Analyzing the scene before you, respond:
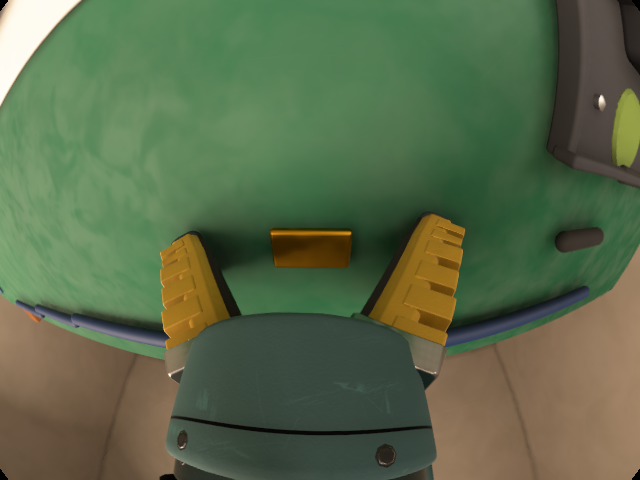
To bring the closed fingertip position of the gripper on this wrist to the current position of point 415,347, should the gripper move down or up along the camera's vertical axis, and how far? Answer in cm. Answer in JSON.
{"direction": "down", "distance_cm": 2.3}

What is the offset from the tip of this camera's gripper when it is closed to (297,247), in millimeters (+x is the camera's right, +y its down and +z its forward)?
(-5, 0, -3)

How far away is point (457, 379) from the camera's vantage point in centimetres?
168.1

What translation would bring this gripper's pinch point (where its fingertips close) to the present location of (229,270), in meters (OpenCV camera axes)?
(-0.047, 0.014, 0.013)

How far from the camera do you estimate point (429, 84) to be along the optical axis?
0.073 meters

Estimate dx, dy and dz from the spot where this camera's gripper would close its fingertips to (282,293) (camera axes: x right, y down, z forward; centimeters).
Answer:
(-1.7, 2.9, 2.5)

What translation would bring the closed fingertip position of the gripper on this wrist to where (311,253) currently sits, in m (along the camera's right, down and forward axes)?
(0.002, 0.003, -0.001)

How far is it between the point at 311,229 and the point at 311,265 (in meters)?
0.021

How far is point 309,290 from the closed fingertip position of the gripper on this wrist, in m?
0.035

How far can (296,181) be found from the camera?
3.92 inches

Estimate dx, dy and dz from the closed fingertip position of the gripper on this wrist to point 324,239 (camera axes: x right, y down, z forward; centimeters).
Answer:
(0.8, -0.4, -0.6)

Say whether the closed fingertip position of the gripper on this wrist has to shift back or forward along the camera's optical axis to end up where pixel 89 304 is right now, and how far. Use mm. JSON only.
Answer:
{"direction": "forward", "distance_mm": 53}

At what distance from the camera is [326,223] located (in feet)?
0.369

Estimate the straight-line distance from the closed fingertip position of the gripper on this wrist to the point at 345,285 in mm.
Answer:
37

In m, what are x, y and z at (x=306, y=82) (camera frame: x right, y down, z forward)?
(-0.005, -0.059, 0.075)

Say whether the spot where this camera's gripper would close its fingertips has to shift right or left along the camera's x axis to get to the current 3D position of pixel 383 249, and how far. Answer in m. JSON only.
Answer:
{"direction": "right", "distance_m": 0.039}

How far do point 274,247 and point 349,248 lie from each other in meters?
0.037

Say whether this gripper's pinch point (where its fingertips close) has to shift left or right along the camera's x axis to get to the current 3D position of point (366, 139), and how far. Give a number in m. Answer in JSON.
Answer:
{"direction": "right", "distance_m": 0.025}

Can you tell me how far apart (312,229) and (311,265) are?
2.1 cm

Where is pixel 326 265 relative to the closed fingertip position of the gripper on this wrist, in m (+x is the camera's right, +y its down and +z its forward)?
(0.009, 0.010, 0.004)
